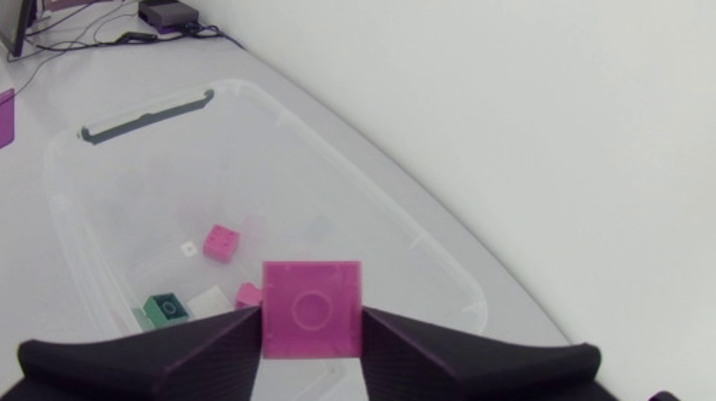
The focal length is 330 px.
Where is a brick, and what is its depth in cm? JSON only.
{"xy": [309, 308], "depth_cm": 9.8}
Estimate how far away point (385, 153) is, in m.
0.572
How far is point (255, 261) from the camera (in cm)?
36.1
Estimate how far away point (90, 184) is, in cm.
22.2
